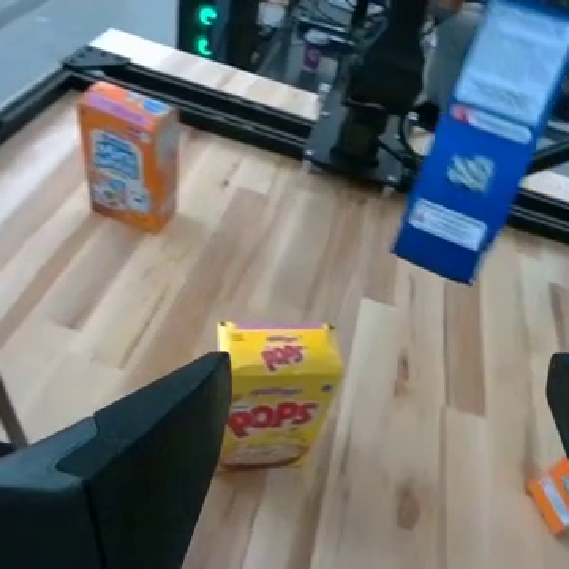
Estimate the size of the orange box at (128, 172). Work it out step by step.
True size ≈ 12.8 cm
Edges: (128, 90), (128, 223)
Size in pixels = 223 - 90 = 133 px
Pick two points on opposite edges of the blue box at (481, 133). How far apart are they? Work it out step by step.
True size ≈ 4.2 cm
Edges: (441, 117), (532, 155)
Size in pixels = √((532 - 441)² + (155 - 117)²) = 99 px
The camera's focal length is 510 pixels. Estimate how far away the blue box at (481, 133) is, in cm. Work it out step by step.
Distance = focal length × true size / size in pixels = 510 × 4.2 / 99 = 21.6 cm
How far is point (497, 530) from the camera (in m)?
0.40
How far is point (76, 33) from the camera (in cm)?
246.2
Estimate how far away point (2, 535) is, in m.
0.05
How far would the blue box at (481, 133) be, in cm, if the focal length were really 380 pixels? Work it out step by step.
Distance = focal length × true size / size in pixels = 380 × 4.2 / 99 = 16.1 cm
